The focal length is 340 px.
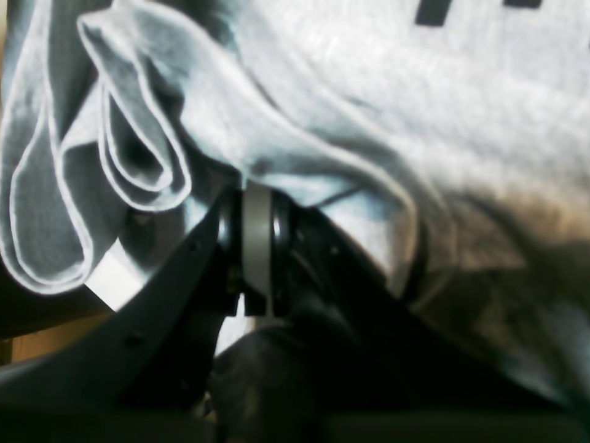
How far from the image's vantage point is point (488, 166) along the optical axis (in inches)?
3.13

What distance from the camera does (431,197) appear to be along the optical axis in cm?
8.6

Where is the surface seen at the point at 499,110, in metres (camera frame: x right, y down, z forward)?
(0.043, -0.024, 0.076)

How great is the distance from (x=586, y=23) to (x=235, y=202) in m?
0.086

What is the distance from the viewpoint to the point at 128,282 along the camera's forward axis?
0.523 feet

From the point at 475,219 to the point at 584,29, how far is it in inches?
1.67

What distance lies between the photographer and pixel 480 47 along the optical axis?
77 millimetres

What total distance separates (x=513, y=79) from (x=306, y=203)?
56 millimetres

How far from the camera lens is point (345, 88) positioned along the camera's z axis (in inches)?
3.58

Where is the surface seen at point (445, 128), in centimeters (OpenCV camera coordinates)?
(3.5, -2.2, 8.2)

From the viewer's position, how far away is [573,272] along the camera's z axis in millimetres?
74

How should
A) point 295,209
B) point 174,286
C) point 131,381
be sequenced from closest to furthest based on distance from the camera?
point 131,381 < point 174,286 < point 295,209

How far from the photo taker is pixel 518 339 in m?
0.080

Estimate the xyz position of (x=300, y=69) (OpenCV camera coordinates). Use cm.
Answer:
(0.1, -4.3, 9.5)

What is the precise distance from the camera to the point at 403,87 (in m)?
0.084

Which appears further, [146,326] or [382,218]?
[382,218]

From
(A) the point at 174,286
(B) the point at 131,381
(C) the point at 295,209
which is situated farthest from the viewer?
(C) the point at 295,209

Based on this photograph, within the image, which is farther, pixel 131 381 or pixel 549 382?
pixel 549 382

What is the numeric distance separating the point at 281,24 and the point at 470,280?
0.085 metres

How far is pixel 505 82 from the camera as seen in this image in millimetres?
76

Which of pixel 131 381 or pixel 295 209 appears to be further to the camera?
pixel 295 209
